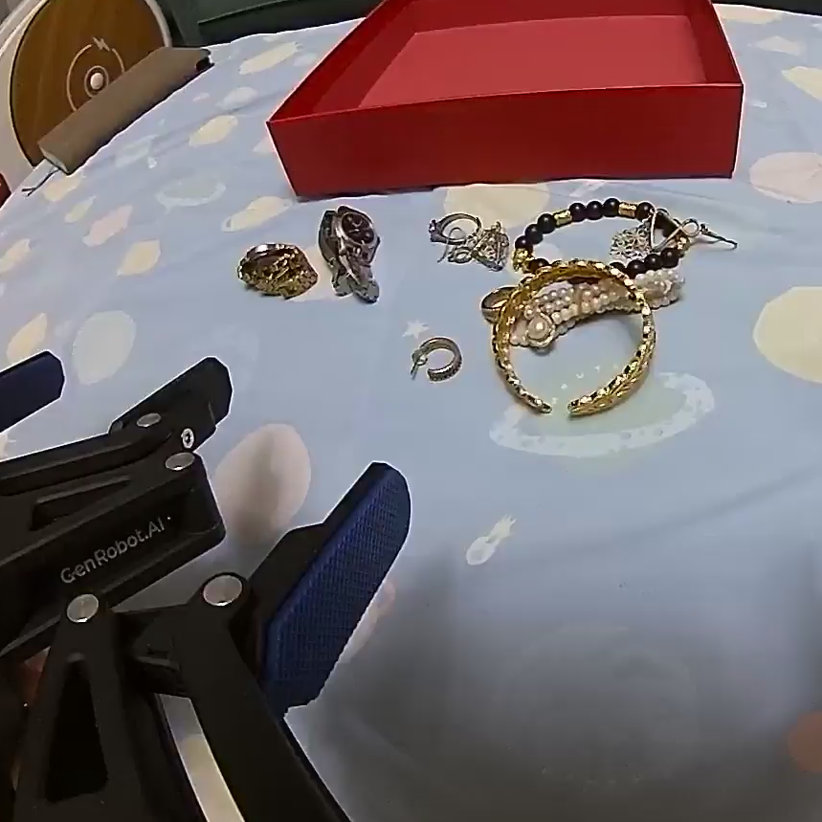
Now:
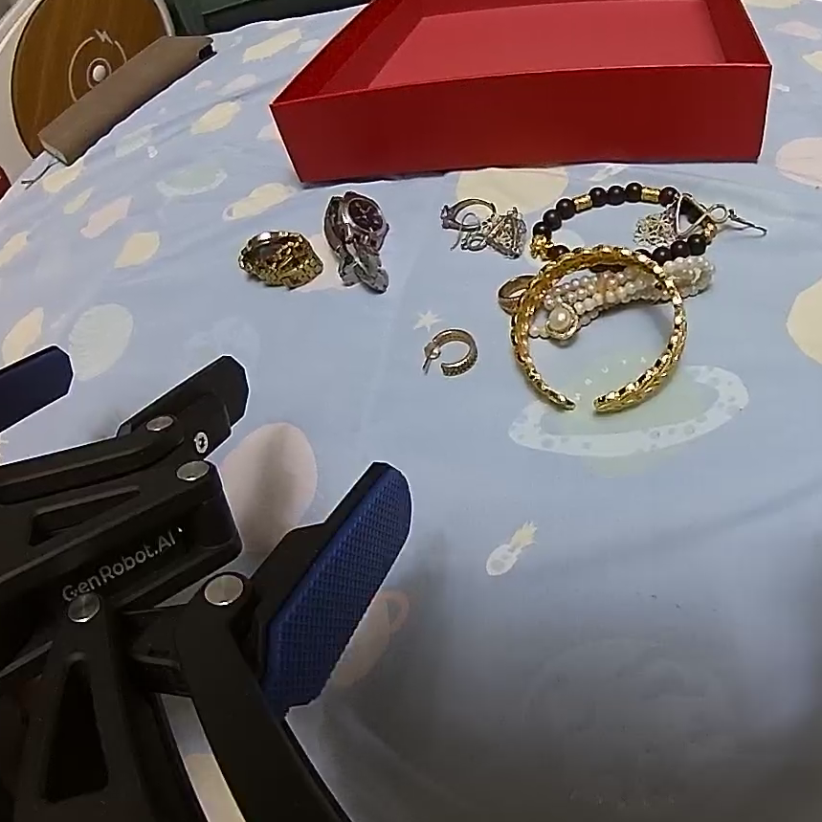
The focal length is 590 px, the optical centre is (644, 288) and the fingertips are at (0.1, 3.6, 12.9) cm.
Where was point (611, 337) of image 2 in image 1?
[585, 344]
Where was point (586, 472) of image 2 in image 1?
[561, 470]
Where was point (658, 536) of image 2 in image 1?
[629, 531]
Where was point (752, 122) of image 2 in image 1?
[725, 140]
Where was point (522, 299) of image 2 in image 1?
[503, 310]
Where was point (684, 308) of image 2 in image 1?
[653, 318]
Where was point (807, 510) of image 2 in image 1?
[772, 508]
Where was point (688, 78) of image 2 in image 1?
[665, 98]
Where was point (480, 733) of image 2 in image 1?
[458, 713]
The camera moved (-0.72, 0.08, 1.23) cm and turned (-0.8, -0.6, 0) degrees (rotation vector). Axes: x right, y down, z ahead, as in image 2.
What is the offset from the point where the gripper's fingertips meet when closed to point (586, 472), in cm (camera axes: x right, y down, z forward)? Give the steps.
Match in image 1: (561, 470)
Lens distortion: too large to triangulate
Depth: about 16.8 cm
Right of the camera: about -1.7 cm
Down from the camera: about 5.4 cm
From the fingertips = (right, down, depth) - fingertips = (-1.7, 5.4, 16.8) - (0.1, 3.6, 12.9) = (-1.8, 1.8, 3.9) cm
Would the fingertips close on that exact spot? no
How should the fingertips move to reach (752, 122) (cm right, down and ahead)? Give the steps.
Match in image 1: (725, 140)
Lens distortion: too large to triangulate
Depth: about 25.8 cm
Right of the camera: about 4.9 cm
Down from the camera: about -7.5 cm
From the fingertips = (right, down, depth) - fingertips = (4.9, -7.5, 25.8) - (0.1, 3.6, 12.9) = (4.8, -11.1, 12.9) cm
Would the fingertips close on that exact spot? no
